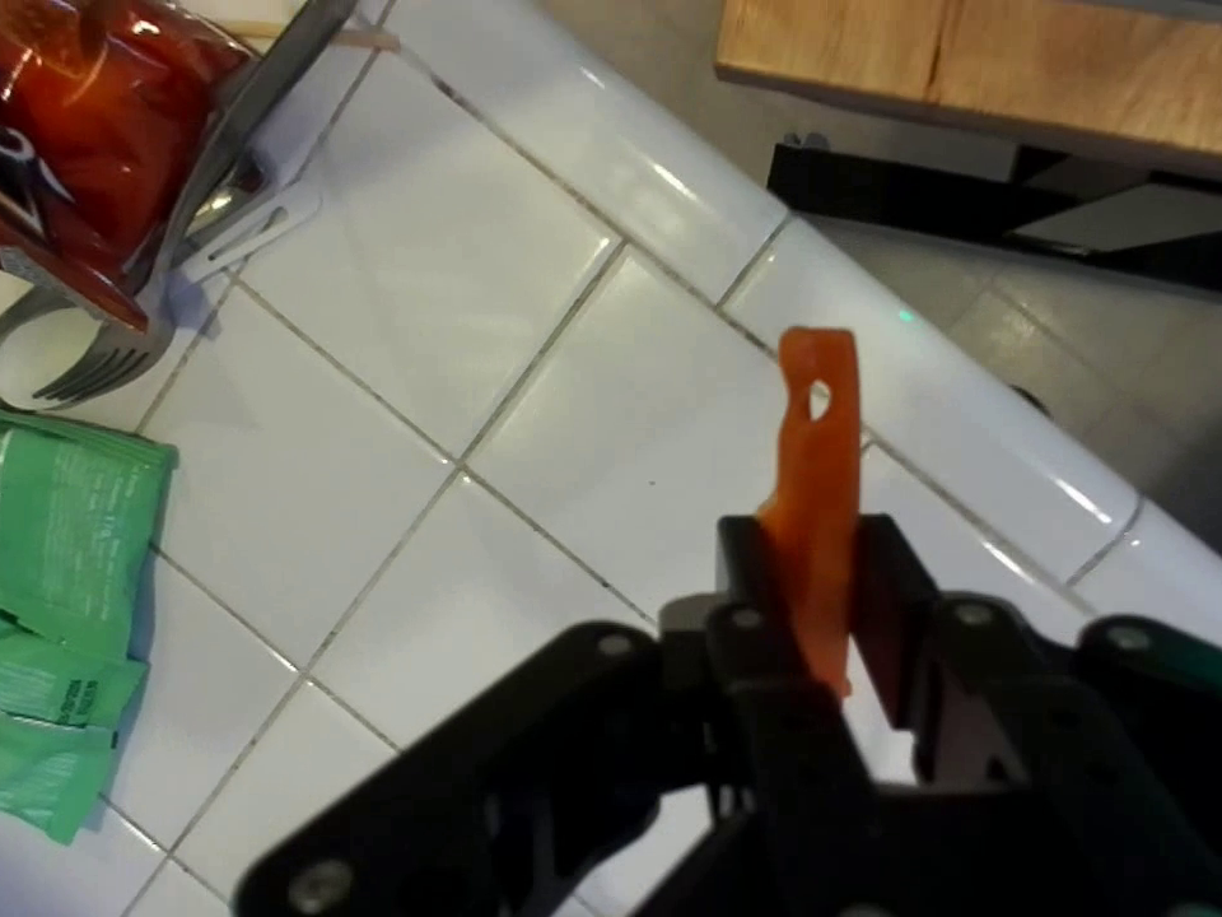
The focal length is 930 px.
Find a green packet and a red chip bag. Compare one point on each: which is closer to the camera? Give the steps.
Green packet: pixel (38, 679), depth ≈ 37.9 cm
Red chip bag: pixel (15, 119), depth ≈ 31.4 cm
Depths: 31.4 < 37.9
Answer: red chip bag
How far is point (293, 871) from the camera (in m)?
0.084
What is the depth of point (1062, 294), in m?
1.201
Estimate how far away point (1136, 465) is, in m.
1.231
